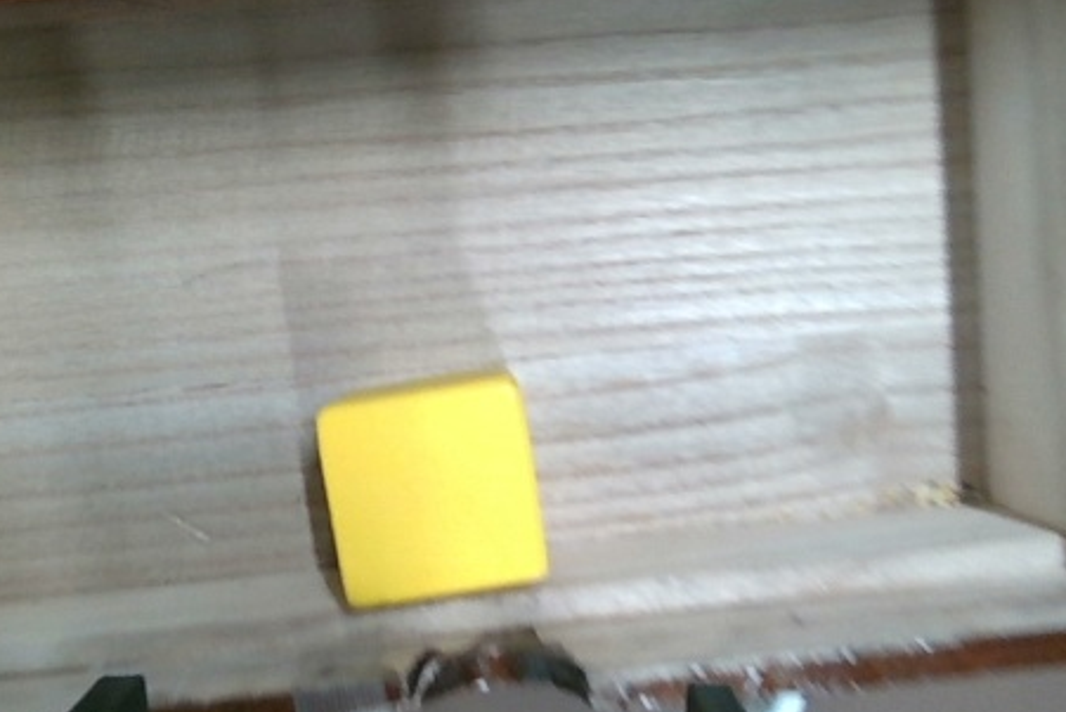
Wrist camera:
how wide the yellow block is? Answer in inches. Just the number.
=> 2.0
